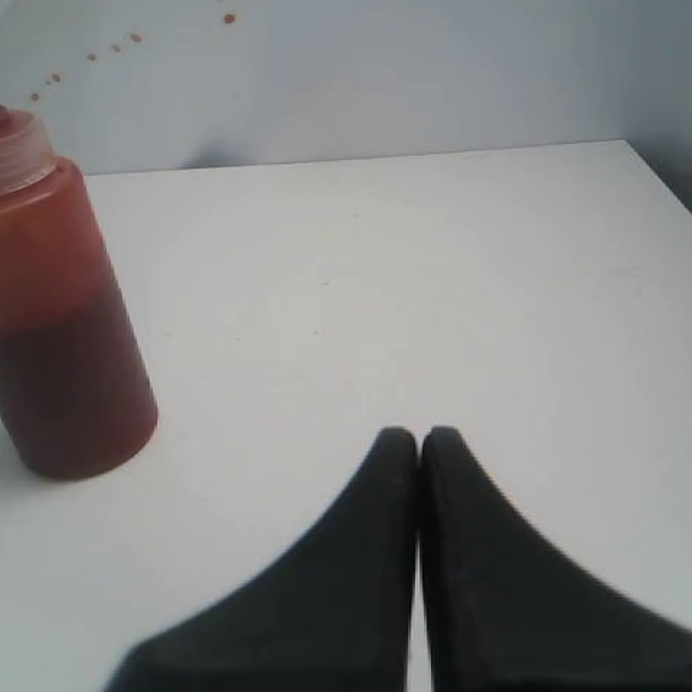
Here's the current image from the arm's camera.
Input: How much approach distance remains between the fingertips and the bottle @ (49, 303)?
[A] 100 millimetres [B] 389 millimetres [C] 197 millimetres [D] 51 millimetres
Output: C
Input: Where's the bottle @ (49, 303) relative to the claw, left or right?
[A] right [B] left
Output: B
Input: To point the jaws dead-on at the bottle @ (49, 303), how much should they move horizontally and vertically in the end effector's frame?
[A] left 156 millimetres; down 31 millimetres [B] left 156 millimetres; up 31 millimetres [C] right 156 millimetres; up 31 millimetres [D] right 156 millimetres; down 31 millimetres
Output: A
